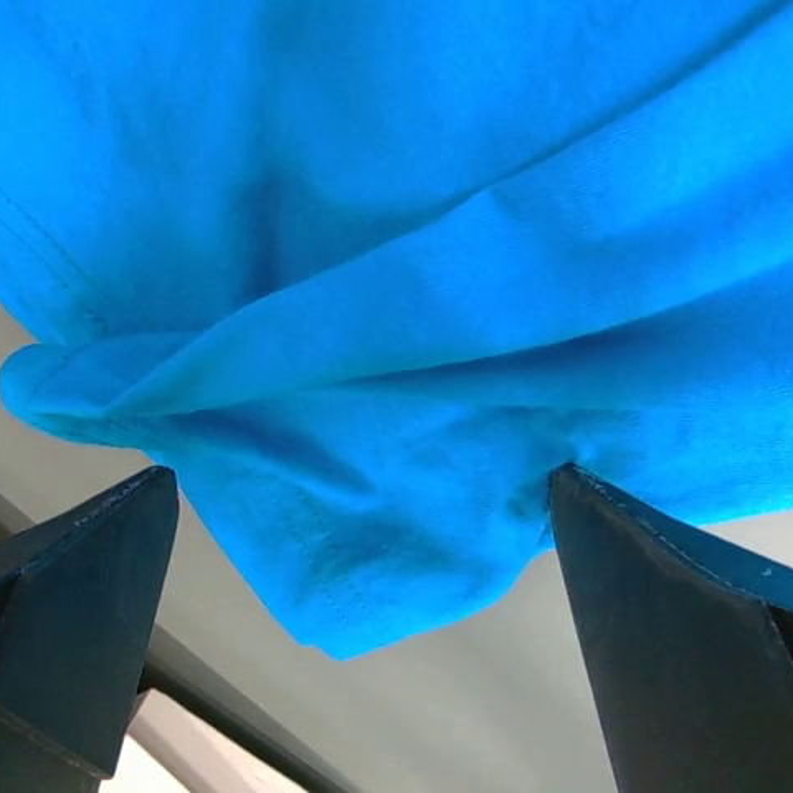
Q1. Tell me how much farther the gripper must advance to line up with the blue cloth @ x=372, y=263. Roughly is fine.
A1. 0.01m

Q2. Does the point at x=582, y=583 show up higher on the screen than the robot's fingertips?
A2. no

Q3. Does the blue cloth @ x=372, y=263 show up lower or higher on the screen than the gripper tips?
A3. higher

